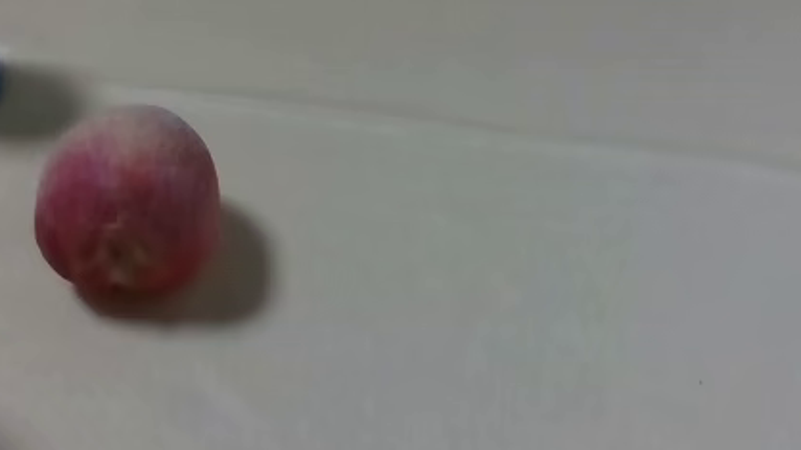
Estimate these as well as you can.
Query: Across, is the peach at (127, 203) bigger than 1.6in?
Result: yes
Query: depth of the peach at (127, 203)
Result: 0.422m
